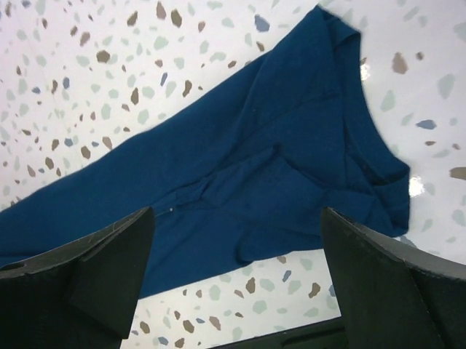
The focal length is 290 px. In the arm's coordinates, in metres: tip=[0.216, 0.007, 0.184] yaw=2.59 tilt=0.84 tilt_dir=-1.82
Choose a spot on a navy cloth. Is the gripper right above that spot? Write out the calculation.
Navy cloth: pixel (238, 174)
Going straight down, the gripper lands at: (286, 183)
Error right in the image ≈ -0.054 m
Error up in the image ≈ 0.008 m
Image right, in the arm's axes = (cos(yaw), sin(yaw)) = (cos(2.59), sin(2.59)) = (-0.852, 0.524)
Image up, in the arm's axes = (-sin(yaw), cos(yaw)) = (-0.524, -0.852)
Move = error right × image right + error up × image up = -0.054 × (-0.852, 0.524) + 0.008 × (-0.524, -0.852) = (0.042, -0.035) m
New position = tip + move = (0.216, 0.007) + (0.042, -0.035) = (0.258, -0.028) m
Length of the move = √(0.042² + (-0.035)²) = 0.055 m
Lined up (within 0.02 m)? 0.055 ≥ 0.02, so no
